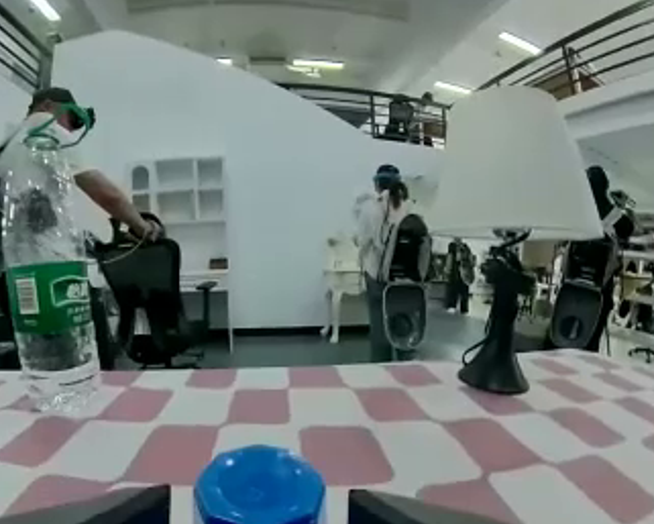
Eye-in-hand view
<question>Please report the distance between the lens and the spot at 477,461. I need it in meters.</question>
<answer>0.205 m.</answer>
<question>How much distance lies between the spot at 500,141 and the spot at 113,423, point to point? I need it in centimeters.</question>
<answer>47.9 cm.</answer>
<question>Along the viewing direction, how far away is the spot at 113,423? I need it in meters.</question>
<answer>0.212 m.</answer>
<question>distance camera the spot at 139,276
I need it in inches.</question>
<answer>52.4 in.</answer>
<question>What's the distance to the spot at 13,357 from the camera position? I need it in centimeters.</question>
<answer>125.9 cm.</answer>
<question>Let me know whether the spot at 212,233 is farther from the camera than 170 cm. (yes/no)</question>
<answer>Yes.</answer>
